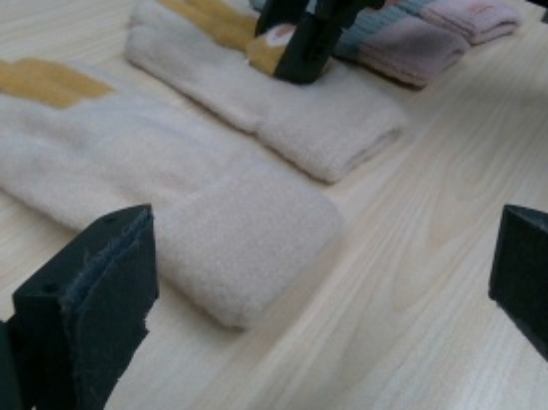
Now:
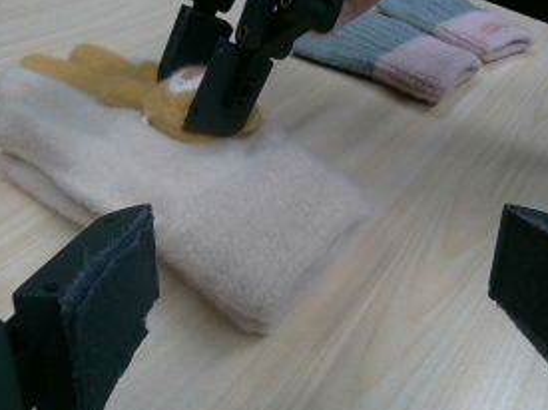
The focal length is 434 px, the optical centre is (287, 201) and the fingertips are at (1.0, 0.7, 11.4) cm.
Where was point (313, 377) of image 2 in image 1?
[295, 374]
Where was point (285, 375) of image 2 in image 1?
[266, 372]
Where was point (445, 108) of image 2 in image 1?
[432, 92]
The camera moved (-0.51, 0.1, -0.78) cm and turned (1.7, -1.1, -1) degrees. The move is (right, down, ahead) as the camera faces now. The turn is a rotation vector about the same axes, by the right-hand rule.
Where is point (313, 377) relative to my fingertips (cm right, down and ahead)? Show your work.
Same point in image 1: (295, 374)
Lens distortion: small
Without the rotation = (295, 374) rotated by (-1.7, 1.1, 1) degrees = (300, 389)
Parallax in x = 300 − 313 = -13 px
Pixels from centre = 300 − 287 = 13 px
Depth = (focal length × move right − pixels from centre × move ahead) / parallax = (434 × (-0.51) − 13 × (-0.78)) / (-13) = (-221.34 − (-10.14)) / (-13) = -211.2 / (-13) = 16.2 cm
Right of the camera = (x − centre x) × depth / focal length = (313 − 287) × 16.2 / 434 = 1.0 cm
Down from the camera = (y − centre y) × depth / focal length = (377 − 201) × 16.2 / 434 = 6.6 cm
Offset = (right, down, depth) − fingertips = (1.0, 6.6, 16.2) − (1.0, 0.7, 11.4) = (0.0, 5.9, 4.8) cm
Between the fingers? no
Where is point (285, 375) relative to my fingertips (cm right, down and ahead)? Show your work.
Same point in image 1: (266, 372)
Lens distortion: small
Without the rotation = (266, 372) rotated by (-1.7, 1.1, 1) degrees = (271, 387)
Parallax in x = 271 − 285 = -14 px
Pixels from centre = 271 − 287 = -16 px
Depth = (focal length × move right − pixels from centre × move ahead) / parallax = (434 × (-0.51) − (-16) × (-0.78)) / (-14) = (-221.34 − 12.48) / (-14) = -233.82 / (-14) = 16.7 cm
Right of the camera = (x − centre x) × depth / focal length = (285 − 287) × 16.7 / 434 = -0.1 cm
Down from the camera = (y − centre y) × depth / focal length = (375 − 201) × 16.7 / 434 = 6.7 cm
Offset = (right, down, depth) − fingertips = (-0.1, 6.7, 16.7) − (1.0, 0.7, 11.4) = (-1.1, 6.0, 5.3) cm
Between the fingers? no
